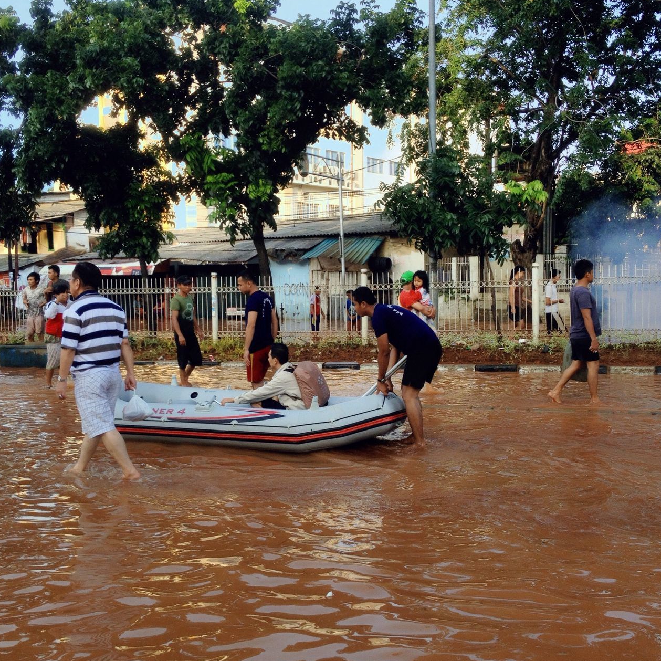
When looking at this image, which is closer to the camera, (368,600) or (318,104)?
(368,600)

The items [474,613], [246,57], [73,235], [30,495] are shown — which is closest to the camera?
[474,613]

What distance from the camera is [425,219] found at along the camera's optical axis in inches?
678

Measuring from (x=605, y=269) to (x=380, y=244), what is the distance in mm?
11271

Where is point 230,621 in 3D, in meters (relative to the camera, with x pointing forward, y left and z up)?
(3.67, 0.48, -1.41)

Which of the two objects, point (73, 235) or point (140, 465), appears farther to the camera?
point (73, 235)

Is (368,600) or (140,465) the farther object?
(140,465)

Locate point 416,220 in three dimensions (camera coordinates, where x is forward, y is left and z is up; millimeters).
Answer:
(17303, -1951, 2514)

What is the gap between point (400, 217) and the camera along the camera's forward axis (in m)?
17.2

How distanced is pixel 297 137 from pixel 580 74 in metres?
7.59

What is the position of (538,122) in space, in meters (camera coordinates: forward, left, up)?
(21.10, -5.78, 5.80)

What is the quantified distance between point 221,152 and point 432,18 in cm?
626

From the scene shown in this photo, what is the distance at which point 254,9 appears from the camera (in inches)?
763

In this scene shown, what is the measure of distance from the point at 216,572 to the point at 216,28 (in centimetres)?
1817

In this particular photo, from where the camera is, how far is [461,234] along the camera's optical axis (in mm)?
17427

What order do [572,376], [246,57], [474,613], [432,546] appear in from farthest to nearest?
[246,57], [572,376], [432,546], [474,613]

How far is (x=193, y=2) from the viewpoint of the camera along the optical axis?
19.3m

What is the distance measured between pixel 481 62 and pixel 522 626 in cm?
1922

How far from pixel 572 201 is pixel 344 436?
705 inches

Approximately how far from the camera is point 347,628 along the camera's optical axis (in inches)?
141

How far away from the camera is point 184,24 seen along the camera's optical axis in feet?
64.0

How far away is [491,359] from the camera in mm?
15183

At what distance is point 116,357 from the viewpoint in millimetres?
6269
